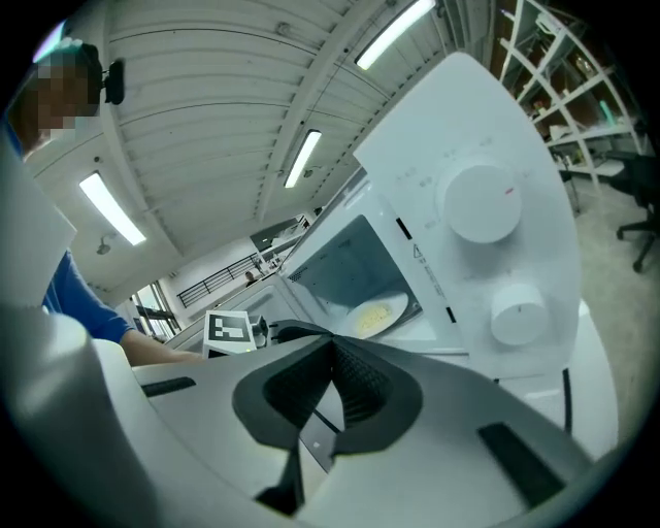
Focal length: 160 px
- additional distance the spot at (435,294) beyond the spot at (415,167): 0.060 m
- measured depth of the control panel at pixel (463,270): 0.085 m
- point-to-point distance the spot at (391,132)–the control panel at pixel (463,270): 0.100 m
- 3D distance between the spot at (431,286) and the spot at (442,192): 0.099 m
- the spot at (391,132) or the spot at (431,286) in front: the spot at (391,132)
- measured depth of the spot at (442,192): 0.073 m
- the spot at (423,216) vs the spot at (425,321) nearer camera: the spot at (423,216)
